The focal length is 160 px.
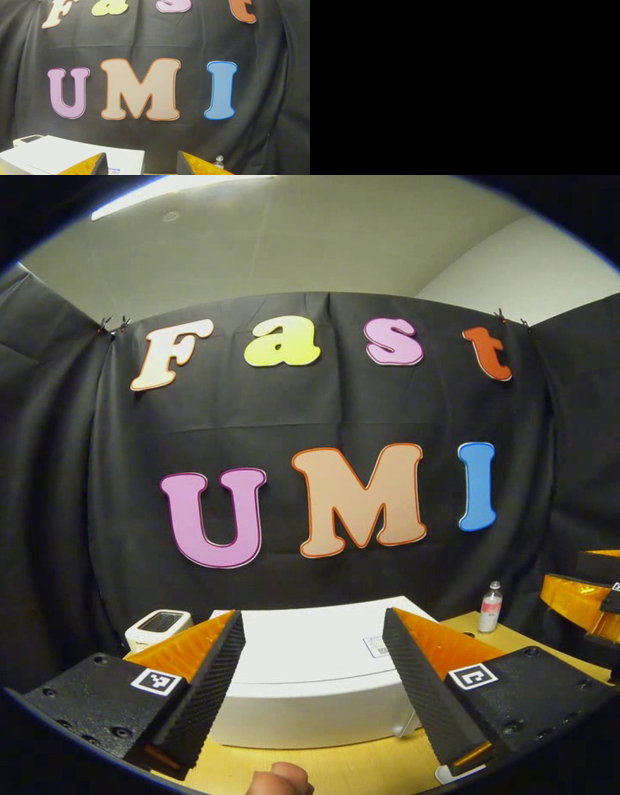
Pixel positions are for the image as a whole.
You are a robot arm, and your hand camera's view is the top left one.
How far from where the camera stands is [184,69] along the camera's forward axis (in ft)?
2.259

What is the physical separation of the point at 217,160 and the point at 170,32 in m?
0.689

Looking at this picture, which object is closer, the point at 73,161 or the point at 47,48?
the point at 73,161

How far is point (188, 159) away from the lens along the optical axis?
0.416 feet

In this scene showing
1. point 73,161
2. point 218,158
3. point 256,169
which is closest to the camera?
point 73,161

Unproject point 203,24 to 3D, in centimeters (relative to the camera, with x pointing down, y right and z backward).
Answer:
(-35.7, 24.8, -68.4)

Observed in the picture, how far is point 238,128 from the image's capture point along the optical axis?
654 mm

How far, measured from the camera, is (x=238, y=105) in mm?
661

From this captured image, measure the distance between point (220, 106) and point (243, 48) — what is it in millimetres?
350

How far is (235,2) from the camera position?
661 millimetres

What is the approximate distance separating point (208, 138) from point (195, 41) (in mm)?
532

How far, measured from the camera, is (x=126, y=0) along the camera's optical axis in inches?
28.58

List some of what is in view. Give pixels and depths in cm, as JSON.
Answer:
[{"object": "microwave", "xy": [59, 158], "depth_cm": 32.7}]

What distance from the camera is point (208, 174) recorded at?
99 mm

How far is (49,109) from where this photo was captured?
2.397 feet

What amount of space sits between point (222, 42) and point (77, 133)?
3.011 feet

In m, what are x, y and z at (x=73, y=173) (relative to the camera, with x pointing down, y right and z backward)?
(0.078, -0.064, -0.092)

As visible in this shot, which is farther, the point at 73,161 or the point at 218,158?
the point at 218,158
